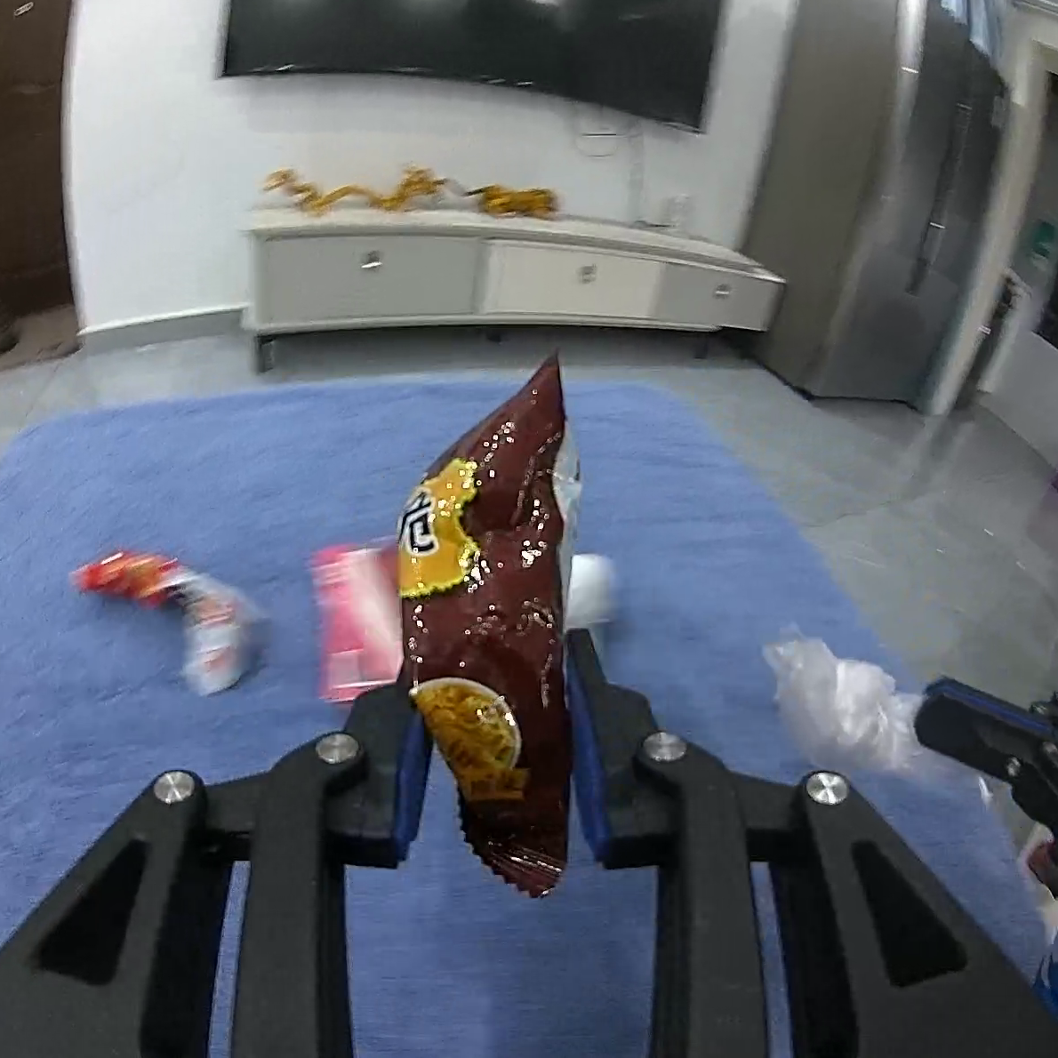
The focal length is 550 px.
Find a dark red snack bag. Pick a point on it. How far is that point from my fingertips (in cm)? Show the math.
Where the fingertips would meet: pixel (501, 643), depth ≈ 13.1 cm
Dark red snack bag: pixel (488, 605), depth ≈ 9.9 cm
Ahead = object depth − fingertip depth = 9.9 − 13.1 = -3.2 cm
Right of the fingertips ≈ -0.2 cm
Down from the fingertips ≈ -1.6 cm
Straight-line distance = √(ahead² + right² + down²) = √((-3.2)² + (-0.2)² + (-1.6)²) = 3.6 cm
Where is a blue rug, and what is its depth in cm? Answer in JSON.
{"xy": [66, 748], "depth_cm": 16.3}
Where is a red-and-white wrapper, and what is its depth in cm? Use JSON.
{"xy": [190, 605], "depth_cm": 23.7}
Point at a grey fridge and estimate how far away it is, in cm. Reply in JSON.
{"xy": [875, 188], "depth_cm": 130.0}
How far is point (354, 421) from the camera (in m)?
0.376
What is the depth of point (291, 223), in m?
1.173
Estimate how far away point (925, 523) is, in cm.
131.7
